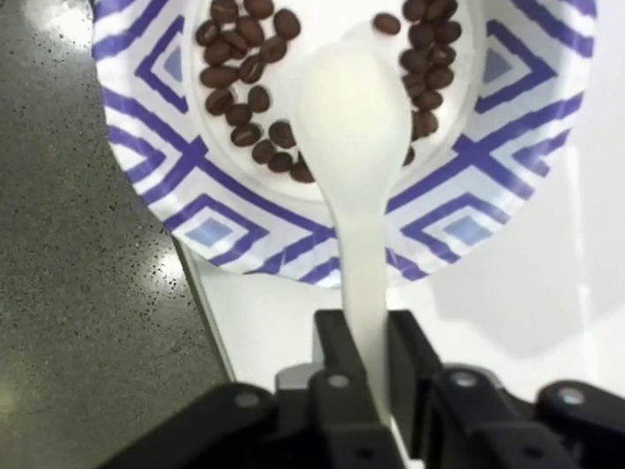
For my depth test, please say which of the point at (526,324) and the tape seen at (291,322) is the farther object.
I don't see the tape anywhere in the frame.
Locate the pale spoon and estimate the distance from the camera (millimeters).
(354,122), 180mm
